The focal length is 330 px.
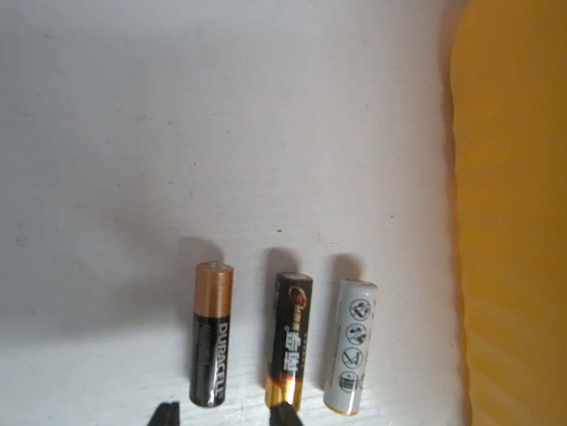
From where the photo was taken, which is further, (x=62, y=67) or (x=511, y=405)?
(x=511, y=405)

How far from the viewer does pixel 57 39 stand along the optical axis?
4.07 inches

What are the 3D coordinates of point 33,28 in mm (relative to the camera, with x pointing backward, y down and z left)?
(-101, -59, 84)

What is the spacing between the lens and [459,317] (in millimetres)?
159

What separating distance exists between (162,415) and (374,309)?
86mm

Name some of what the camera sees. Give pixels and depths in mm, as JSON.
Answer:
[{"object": "copper-and-black battery", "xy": [210, 342], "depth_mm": 114}, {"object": "white battery", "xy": [351, 345], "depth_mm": 131}, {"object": "black-and-gold battery", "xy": [289, 338], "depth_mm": 123}]

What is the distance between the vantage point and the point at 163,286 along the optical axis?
0.392 ft

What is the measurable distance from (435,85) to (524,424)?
0.119 m

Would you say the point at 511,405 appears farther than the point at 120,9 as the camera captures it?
Yes

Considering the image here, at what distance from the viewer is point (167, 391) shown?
0.400 ft

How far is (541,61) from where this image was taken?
0.104 metres

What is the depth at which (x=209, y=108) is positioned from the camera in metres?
0.120

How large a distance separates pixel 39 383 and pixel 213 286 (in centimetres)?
7.4

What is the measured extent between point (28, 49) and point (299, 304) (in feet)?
0.413

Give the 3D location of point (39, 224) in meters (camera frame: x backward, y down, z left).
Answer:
(-0.104, 0.004, 0.087)

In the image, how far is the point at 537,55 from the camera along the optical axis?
106 millimetres

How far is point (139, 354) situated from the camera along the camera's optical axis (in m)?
0.118

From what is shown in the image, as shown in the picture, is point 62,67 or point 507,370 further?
point 507,370
